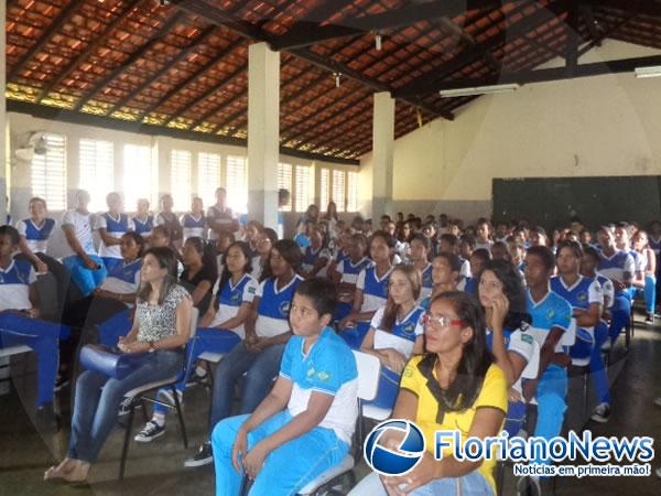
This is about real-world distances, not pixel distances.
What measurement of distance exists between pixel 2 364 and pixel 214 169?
7.40 meters

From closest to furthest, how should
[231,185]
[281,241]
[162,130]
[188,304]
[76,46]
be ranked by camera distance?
[188,304]
[281,241]
[76,46]
[162,130]
[231,185]

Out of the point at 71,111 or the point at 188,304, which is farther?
the point at 71,111

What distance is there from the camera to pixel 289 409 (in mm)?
1997

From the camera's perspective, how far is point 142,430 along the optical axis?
2996mm

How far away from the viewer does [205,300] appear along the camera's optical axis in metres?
3.61

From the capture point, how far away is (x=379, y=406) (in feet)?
7.92

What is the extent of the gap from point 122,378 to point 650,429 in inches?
113

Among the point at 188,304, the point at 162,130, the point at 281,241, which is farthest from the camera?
the point at 162,130

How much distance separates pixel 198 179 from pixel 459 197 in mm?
6318

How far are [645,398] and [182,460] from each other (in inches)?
116

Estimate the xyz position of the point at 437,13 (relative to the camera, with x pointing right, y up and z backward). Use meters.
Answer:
(1.31, 2.86, -6.73)

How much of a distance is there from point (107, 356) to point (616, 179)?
37.6 ft

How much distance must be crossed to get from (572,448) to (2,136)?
13.7 feet

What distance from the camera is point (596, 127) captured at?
11.6 metres

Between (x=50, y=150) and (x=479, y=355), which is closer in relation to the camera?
(x=479, y=355)

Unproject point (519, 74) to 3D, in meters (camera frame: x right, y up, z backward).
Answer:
(3.42, 3.14, -9.98)

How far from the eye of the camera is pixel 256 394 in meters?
2.67

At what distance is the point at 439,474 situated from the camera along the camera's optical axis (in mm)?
1486

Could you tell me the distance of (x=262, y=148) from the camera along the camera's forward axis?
729cm

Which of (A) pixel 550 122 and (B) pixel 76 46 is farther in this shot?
(A) pixel 550 122

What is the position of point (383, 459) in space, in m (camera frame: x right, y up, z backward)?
(0.15, -0.59, -1.55)

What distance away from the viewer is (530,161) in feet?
40.7
